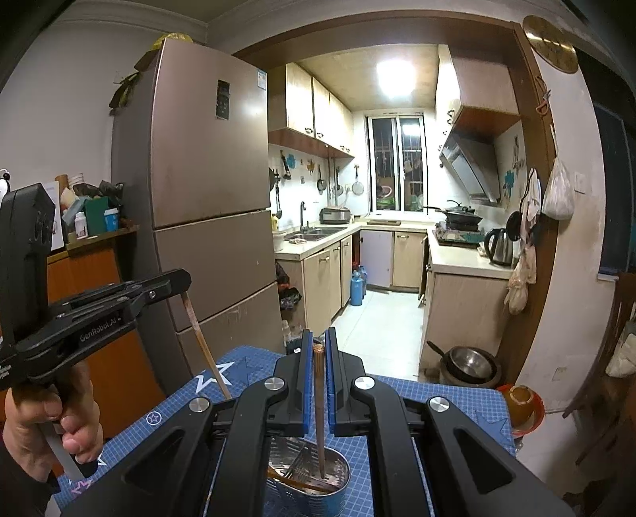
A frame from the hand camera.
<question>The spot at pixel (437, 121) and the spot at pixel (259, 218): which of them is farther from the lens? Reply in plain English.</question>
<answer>The spot at pixel (437, 121), I'd say.</answer>
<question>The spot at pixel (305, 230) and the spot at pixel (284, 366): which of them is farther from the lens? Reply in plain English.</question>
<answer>The spot at pixel (305, 230), I'd say.</answer>
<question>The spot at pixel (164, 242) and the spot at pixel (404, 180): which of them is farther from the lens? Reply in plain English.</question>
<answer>The spot at pixel (404, 180), I'd say.</answer>
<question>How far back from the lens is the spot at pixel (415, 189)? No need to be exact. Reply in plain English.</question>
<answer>2.9 metres.</answer>
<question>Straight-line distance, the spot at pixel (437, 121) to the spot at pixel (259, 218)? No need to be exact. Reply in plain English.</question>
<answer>Straight line: 2.6 metres.</answer>
